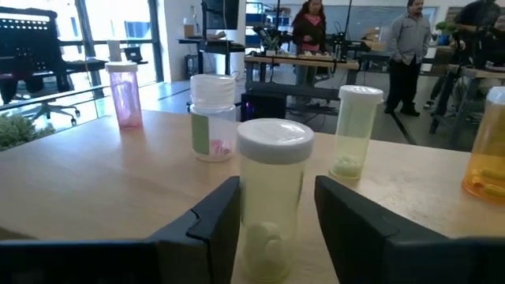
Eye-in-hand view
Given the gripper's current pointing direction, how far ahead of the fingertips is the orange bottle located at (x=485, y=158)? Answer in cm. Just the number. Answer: 5.3
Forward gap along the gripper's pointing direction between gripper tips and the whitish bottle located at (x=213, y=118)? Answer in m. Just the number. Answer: 0.081
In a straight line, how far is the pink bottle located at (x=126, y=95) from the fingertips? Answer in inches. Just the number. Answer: 8.0
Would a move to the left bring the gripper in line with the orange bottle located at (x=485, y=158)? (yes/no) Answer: No
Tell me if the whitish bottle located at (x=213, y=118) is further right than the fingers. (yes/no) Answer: No
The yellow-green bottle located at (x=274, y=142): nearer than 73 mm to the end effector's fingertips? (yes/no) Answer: Yes
